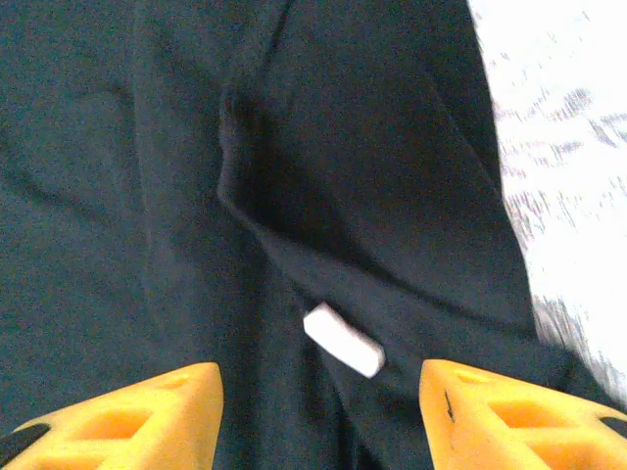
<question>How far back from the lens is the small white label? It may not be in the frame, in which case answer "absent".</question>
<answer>15.5 centimeters</answer>
